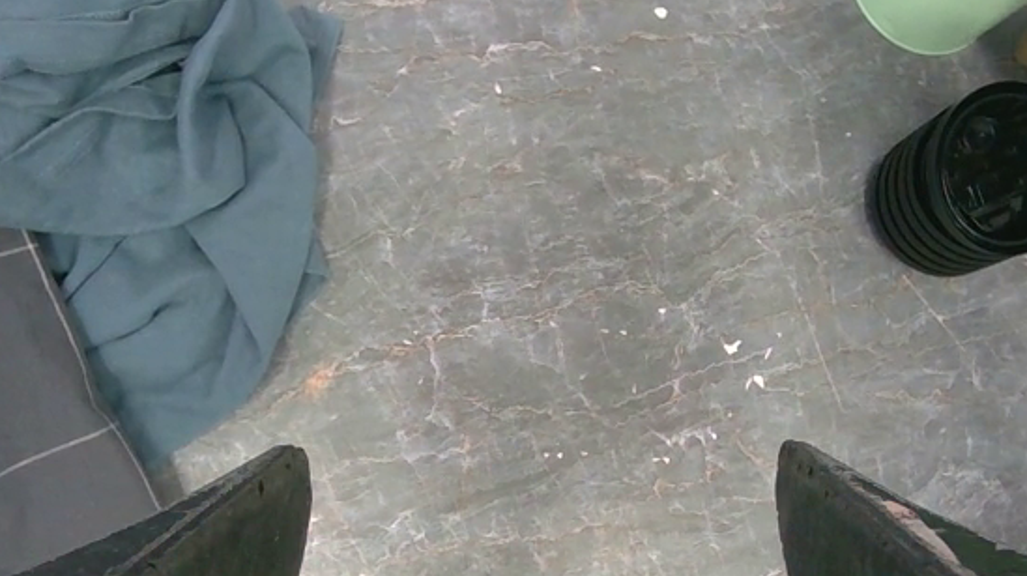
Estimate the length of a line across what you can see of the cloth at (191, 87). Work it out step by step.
Real size ≈ 14.9 cm
Endpoints: (21, 227), (285, 12)
Apparent size = √((285 - 21)² + (227 - 12)²) = 340 px
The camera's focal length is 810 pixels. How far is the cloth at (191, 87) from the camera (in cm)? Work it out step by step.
Distance = focal length × real size / apparent size = 810 × 14.9 / 340 = 35.5 cm
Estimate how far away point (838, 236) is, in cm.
48.7
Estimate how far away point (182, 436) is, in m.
0.395
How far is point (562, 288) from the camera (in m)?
0.452
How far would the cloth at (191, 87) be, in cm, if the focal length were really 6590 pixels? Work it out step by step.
Distance = focal length × real size / apparent size = 6590 × 14.9 / 340 = 288.8 cm
